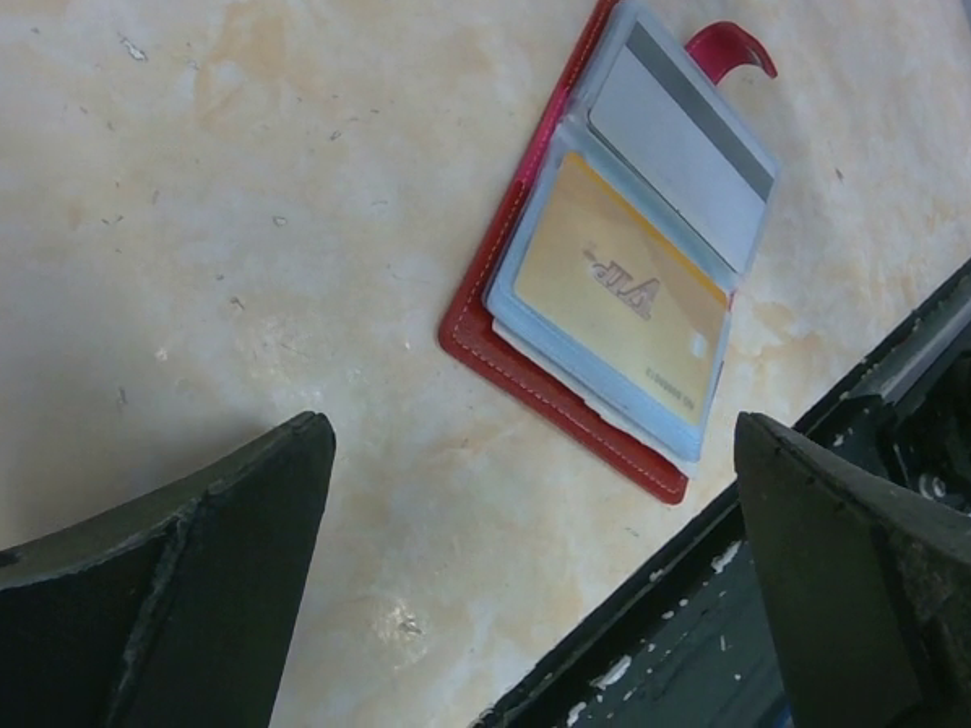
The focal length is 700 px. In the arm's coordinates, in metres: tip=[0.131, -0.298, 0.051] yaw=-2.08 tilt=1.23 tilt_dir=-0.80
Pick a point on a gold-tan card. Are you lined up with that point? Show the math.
Gold-tan card: at (611, 281)
Spot straight below the gripper: (428, 446)
Gap right in the picture ≈ 0.055 m
Gap up in the picture ≈ 0.054 m
Picture right, in the arm's axes = (cos(yaw), sin(yaw)) = (cos(-2.08), sin(-2.08)) = (-0.487, -0.873)
Picture up, in the arm's axes = (-sin(yaw), cos(yaw)) = (0.873, -0.487)
Move = gap right × picture right + gap up × picture up = 0.055 × (-0.487, -0.873) + 0.054 × (0.873, -0.487) = (0.020, -0.074) m
Goal = tip + move = (0.131, -0.298) + (0.020, -0.074) = (0.151, -0.372) m
Length of the move = √(0.020² + (-0.074)²) = 0.077 m
Lined up (within 0.02 m)? 0.077 ≥ 0.02, so no
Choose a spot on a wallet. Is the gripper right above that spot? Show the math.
Wallet: at (673, 207)
Spot straight below the gripper: (428, 446)
Gap right in the picture ≈ 0.083 m
Gap up in the picture ≈ 0.087 m
Picture right, in the arm's axes = (cos(yaw), sin(yaw)) = (cos(-2.08), sin(-2.08)) = (-0.487, -0.873)
Picture up, in the arm's axes = (-sin(yaw), cos(yaw)) = (0.873, -0.487)
Move = gap right × picture right + gap up × picture up = 0.083 × (-0.487, -0.873) + 0.087 × (0.873, -0.487) = (0.036, -0.115) m
Goal = tip + move = (0.131, -0.298) + (0.036, -0.115) = (0.167, -0.413) m
Length of the move = √(0.036² + (-0.115)²) = 0.121 m
Lined up (within 0.02 m)? 0.121 ≥ 0.02, so no
